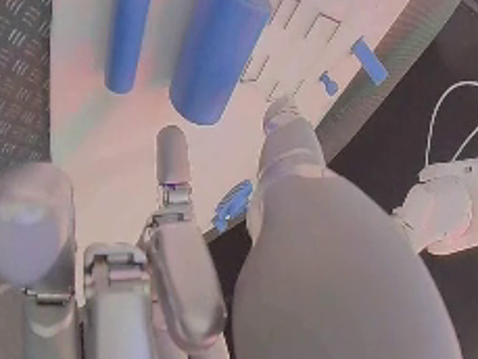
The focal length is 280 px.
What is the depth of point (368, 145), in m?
0.791
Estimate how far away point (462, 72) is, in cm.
57.0
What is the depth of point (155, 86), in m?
0.148
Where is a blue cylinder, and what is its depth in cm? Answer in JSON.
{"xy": [232, 13], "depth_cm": 10.4}
